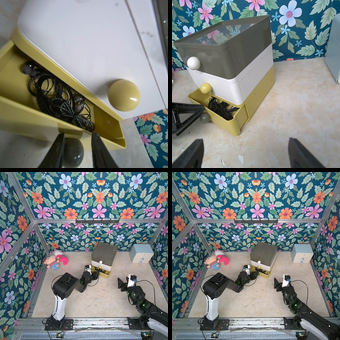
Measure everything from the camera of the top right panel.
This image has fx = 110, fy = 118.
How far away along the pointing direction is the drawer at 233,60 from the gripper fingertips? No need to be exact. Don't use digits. one hundred fifty-one millimetres
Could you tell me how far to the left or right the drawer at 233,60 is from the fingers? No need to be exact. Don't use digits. twenty millimetres to the left
